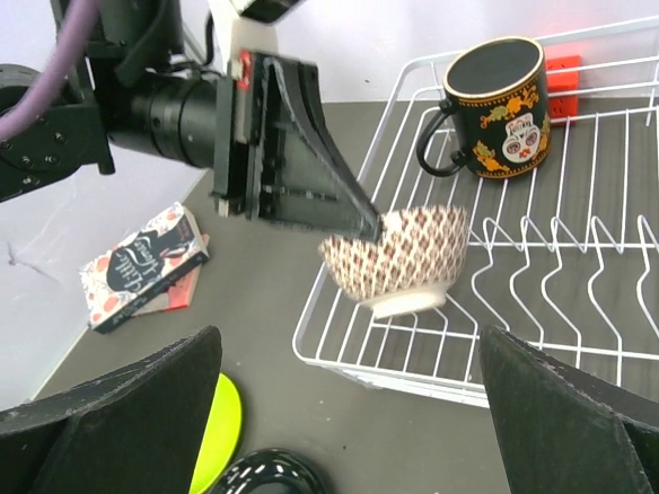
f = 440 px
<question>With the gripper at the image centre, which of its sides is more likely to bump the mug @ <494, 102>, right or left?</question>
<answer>right</answer>
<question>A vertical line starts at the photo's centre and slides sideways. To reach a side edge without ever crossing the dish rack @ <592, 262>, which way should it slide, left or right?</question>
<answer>left</answer>
